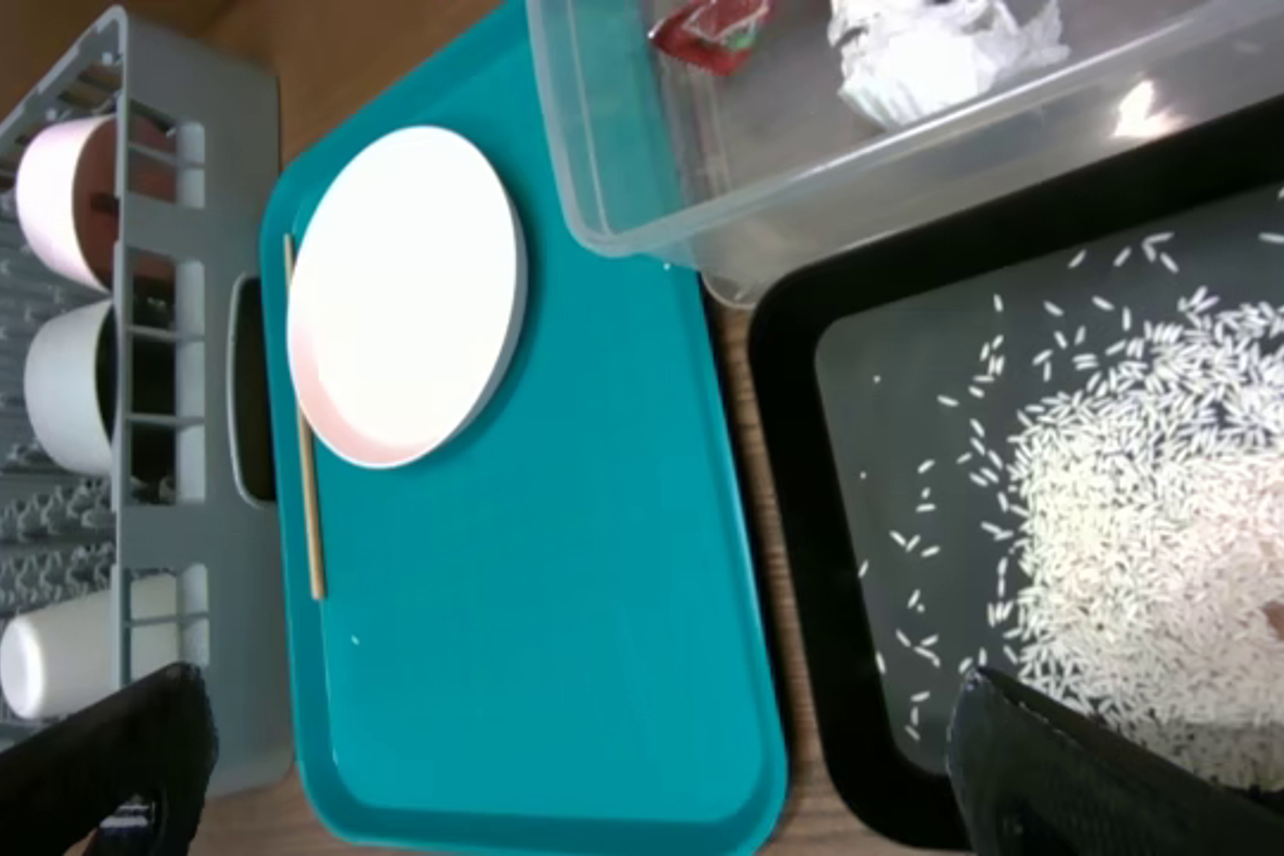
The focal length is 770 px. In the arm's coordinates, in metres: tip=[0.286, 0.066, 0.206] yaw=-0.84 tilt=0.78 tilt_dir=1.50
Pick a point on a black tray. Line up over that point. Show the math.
Black tray: at (1275, 141)
Going straight down, the gripper lands at: (927, 578)
Offset right in the image ≈ 0.096 m
Offset up in the image ≈ 0.122 m
Image right, in the arm's axes = (cos(yaw), sin(yaw)) = (cos(-0.84), sin(-0.84)) = (0.667, -0.745)
Image up, in the arm's axes = (-sin(yaw), cos(yaw)) = (0.745, 0.667)
Move = offset right * image right + offset up * image up = 0.096 * (0.667, -0.745) + 0.122 * (0.745, 0.667) = (0.155, 0.010) m
New position = tip + move = (0.286, 0.066) + (0.155, 0.010) = (0.441, 0.076) m
Distance to move = sqrt(0.155^2 + 0.010^2) = 0.155 m
Lined up before moving (within 0.02 m)? 0.155 >= 0.02, so no
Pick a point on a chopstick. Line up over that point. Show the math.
Chopstick: at (307, 441)
Going straight down, the gripper lands at: (927, 578)
Offset right in the image ≈ -0.359 m
Offset up in the image ≈ 0.064 m
Image right, in the arm's axes = (cos(yaw), sin(yaw)) = (cos(-0.84), sin(-0.84)) = (0.667, -0.745)
Image up, in the arm's axes = (-sin(yaw), cos(yaw)) = (0.745, 0.667)
Move = offset right * image right + offset up * image up = -0.359 * (0.667, -0.745) + 0.064 * (0.745, 0.667) = (-0.192, 0.310) m
New position = tip + move = (0.286, 0.066) + (-0.192, 0.310) = (0.094, 0.376) m
Distance to move = sqrt((-0.192)^2 + 0.310^2) = 0.365 m
Lined up before moving (within 0.02 m)? 0.365 >= 0.02, so no
